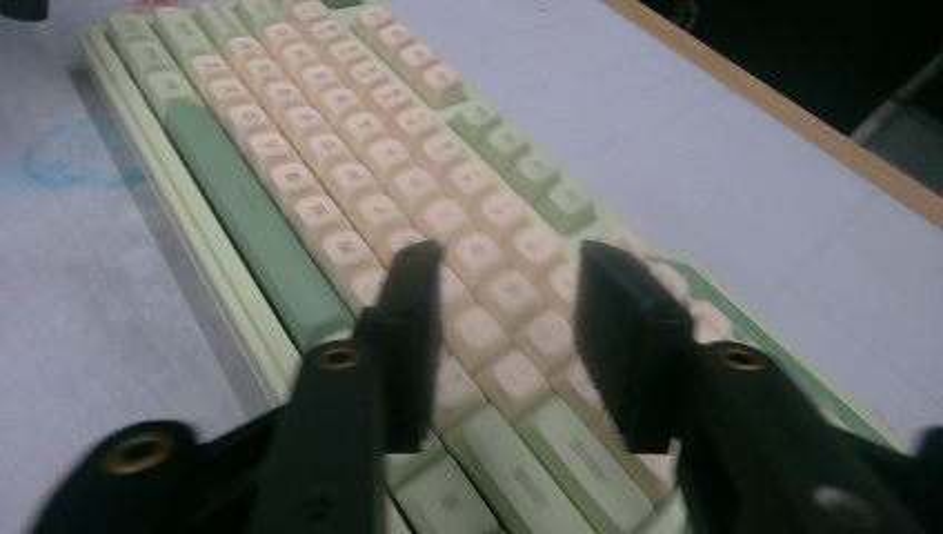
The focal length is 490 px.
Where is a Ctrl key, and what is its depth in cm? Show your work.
Position in the image: (525, 497)
Endpoints: (493, 504), (542, 465)
Span in the image = sqrt((542 - 493)^2 + (504 - 465)^2) = 63 px
True span: about 1.6 cm
Distance = focal length * true span / span in the image = 490 * 1.6 / 63 = 12.4 cm
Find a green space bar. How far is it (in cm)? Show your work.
Position in the image: (310, 308)
Endpoints: (230, 234), (273, 207)
Span in the image = sqrt((273 - 230)^2 + (234 - 207)^2) = 51 px
True span: about 1.6 cm
Distance = focal length * true span / span in the image = 490 * 1.6 / 51 = 15.4 cm
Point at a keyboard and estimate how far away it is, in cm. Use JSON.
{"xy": [325, 150], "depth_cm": 18.5}
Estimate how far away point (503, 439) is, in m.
0.13
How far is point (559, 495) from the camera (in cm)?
12.5
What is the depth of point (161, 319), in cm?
16.2
